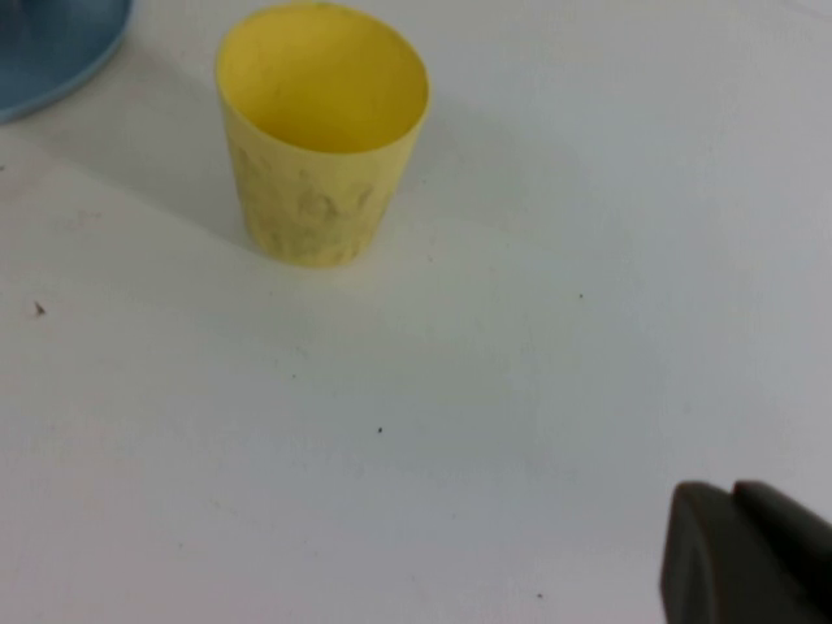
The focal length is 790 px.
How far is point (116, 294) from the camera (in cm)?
31.7
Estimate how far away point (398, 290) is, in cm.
34.5
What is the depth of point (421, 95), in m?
0.293
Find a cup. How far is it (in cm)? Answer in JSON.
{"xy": [325, 91], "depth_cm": 32.7}
